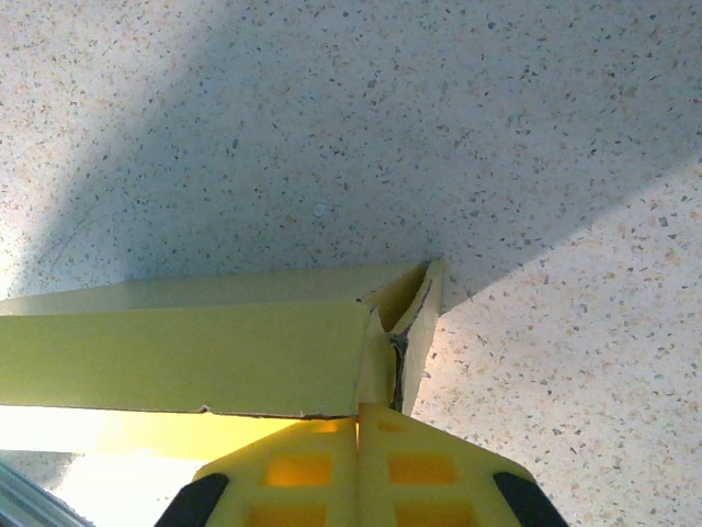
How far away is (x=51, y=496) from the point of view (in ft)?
1.060

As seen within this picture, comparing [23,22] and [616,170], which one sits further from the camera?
[23,22]

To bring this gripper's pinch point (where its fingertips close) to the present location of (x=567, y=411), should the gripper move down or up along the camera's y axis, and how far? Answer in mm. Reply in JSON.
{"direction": "down", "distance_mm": 38}

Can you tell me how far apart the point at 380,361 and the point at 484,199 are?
5.48 inches

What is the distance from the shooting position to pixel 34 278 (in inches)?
11.92

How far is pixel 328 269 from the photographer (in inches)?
8.99

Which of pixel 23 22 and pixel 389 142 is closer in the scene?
pixel 389 142

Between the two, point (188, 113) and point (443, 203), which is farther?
point (188, 113)

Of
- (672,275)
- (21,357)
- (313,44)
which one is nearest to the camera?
(21,357)

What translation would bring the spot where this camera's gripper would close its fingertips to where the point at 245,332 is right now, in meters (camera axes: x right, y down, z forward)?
(-0.027, -0.019, 0.010)

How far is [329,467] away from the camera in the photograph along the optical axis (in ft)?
0.223

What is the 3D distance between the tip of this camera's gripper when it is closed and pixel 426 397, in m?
0.151

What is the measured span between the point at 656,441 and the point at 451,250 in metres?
0.134

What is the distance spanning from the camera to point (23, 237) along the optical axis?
301mm

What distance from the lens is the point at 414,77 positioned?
217mm

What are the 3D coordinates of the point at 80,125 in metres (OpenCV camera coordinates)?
(-0.178, -0.093, 0.277)

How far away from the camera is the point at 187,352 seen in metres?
0.102

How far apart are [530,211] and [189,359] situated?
0.173 meters

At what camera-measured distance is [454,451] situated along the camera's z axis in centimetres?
6.9

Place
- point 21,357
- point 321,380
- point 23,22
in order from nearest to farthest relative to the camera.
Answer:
1. point 321,380
2. point 21,357
3. point 23,22

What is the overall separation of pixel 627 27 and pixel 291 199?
0.180m

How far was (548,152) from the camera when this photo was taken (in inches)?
8.03

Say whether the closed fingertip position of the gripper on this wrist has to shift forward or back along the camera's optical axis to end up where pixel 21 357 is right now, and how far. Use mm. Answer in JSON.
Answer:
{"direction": "forward", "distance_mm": 25}

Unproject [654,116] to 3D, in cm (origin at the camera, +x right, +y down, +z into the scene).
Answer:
(13.5, -6.8, 19.0)

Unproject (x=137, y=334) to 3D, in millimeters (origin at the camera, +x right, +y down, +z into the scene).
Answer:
(-57, 17, 113)

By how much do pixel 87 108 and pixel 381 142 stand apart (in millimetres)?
196

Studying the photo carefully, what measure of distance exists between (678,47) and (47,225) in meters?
0.375
